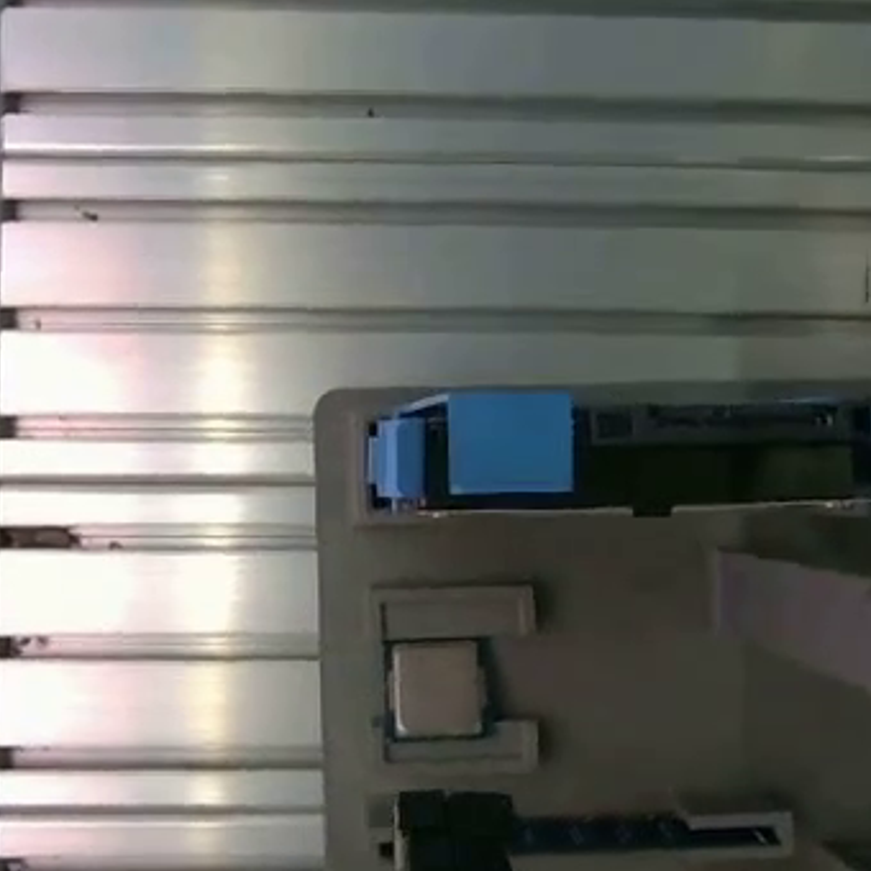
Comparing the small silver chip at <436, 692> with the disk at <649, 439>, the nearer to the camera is the disk.
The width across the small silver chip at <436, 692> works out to 3 cm.
